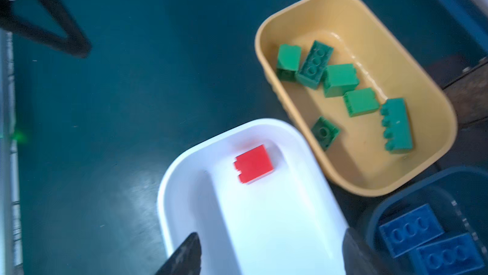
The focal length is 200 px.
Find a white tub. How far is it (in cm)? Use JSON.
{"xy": [164, 209], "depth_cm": 20.0}
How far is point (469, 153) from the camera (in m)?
0.280
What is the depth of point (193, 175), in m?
0.239
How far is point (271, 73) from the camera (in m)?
0.246
